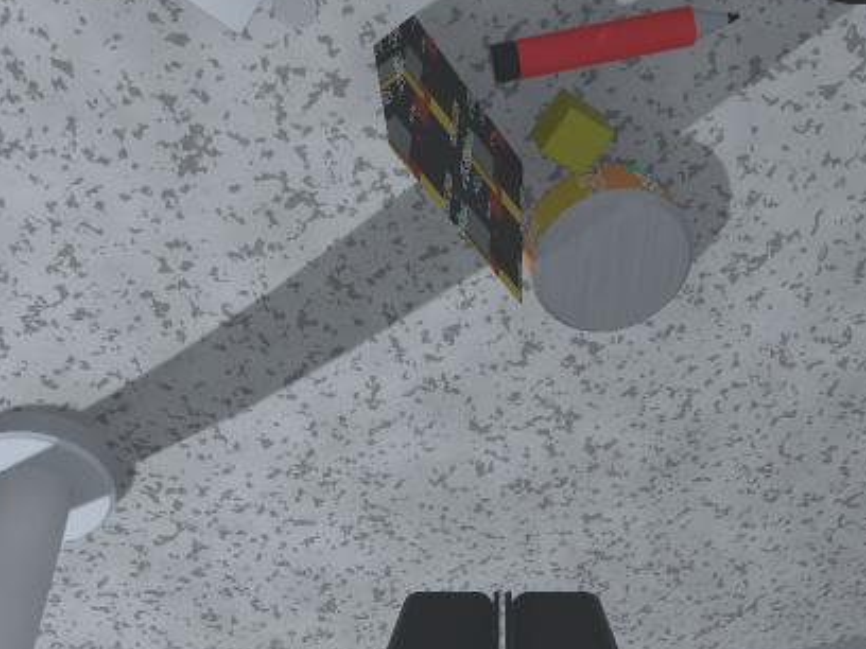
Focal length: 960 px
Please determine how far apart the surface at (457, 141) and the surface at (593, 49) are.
7.7 centimeters
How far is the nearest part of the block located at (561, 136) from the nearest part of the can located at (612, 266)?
0.7 centimeters
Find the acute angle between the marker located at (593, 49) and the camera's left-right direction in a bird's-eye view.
10 deg
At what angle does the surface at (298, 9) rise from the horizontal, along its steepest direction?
0 deg
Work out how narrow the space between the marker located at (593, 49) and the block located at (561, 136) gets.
1.1 centimeters
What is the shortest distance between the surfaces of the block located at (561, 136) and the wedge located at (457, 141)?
1.2 centimeters
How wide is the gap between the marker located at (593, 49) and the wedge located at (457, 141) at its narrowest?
1.4 centimeters
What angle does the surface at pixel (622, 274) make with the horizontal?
0 deg
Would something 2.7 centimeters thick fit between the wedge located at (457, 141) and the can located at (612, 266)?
no
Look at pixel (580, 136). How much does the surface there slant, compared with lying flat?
0 deg
